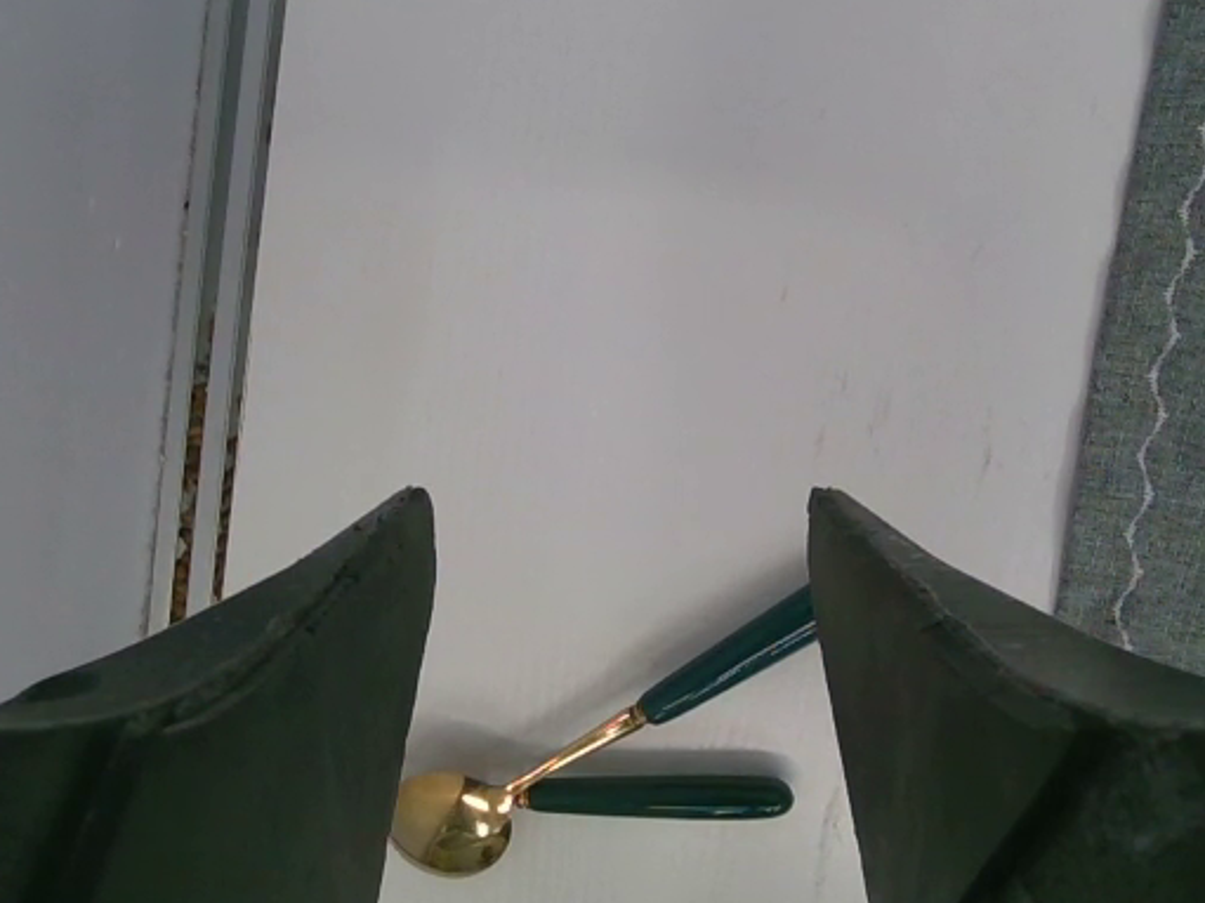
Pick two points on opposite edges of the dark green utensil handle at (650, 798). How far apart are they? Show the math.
True span ≈ 8.6 cm
Edge pixels: (527, 798), (793, 798)
Span in pixels = 793 - 527 = 266 px
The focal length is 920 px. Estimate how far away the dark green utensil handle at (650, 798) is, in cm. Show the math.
Depth = focal length · true span / span in pixels = 920 · 8.6 / 266 = 29.7 cm
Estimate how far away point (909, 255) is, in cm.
27.5
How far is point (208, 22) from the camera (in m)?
0.354
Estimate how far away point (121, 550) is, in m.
0.365
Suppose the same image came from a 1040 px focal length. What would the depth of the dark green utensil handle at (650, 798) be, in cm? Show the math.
Depth = focal length · true span / span in pixels = 1040 · 8.6 / 266 = 33.6 cm
